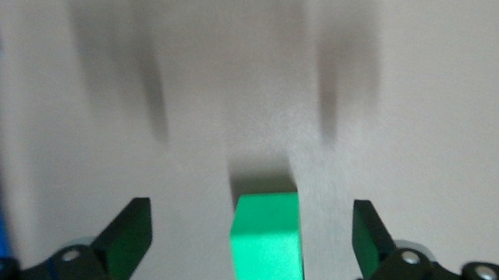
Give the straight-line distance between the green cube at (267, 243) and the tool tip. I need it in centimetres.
1.3cm.
